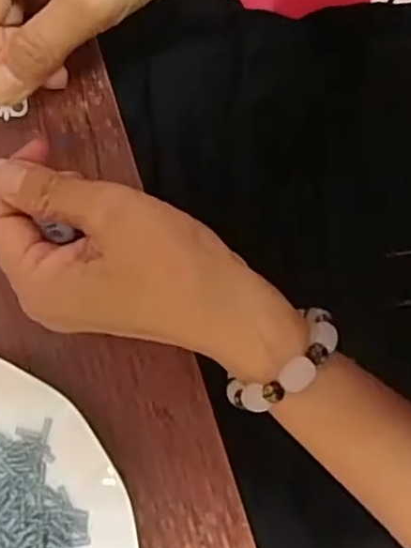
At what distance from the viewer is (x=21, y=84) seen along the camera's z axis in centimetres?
25.8

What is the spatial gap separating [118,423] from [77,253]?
0.103 m

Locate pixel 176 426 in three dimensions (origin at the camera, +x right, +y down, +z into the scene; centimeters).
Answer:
(-1.5, 7.1, 32.1)

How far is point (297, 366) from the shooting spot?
0.828 ft

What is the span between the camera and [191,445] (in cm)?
32.0

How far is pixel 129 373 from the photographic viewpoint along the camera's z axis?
321mm

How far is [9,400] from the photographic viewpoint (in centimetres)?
29.5

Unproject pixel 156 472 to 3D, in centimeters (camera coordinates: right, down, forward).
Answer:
(-2.5, 9.2, 31.9)

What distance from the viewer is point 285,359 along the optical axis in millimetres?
252

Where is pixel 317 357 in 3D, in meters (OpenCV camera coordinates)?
(0.040, 0.029, 0.253)

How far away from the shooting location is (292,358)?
0.253 m

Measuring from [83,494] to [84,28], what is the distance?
7.96 inches

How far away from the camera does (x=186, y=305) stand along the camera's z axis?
0.241m

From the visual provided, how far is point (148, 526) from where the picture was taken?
0.319m
